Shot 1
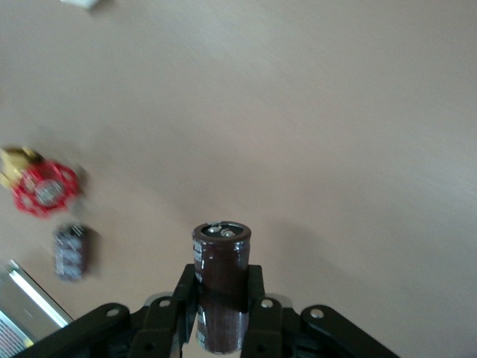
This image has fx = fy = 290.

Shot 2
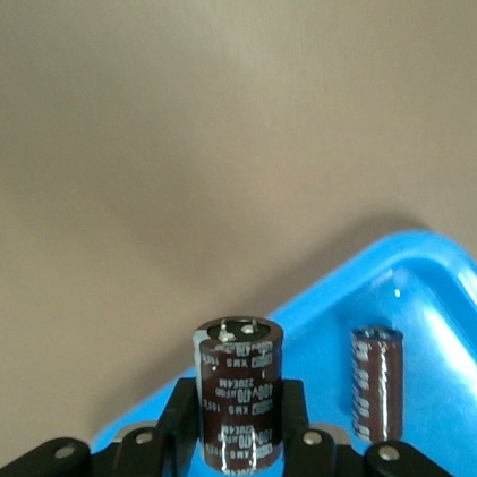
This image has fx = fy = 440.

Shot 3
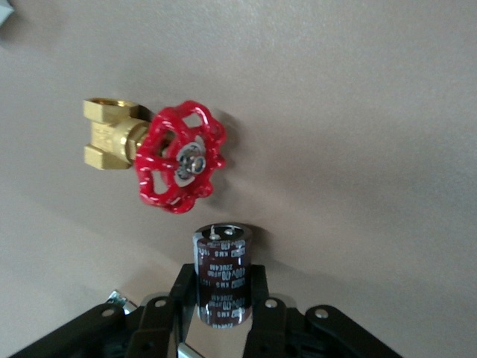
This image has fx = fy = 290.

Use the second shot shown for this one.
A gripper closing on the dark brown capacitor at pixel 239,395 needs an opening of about 1.1 inches.
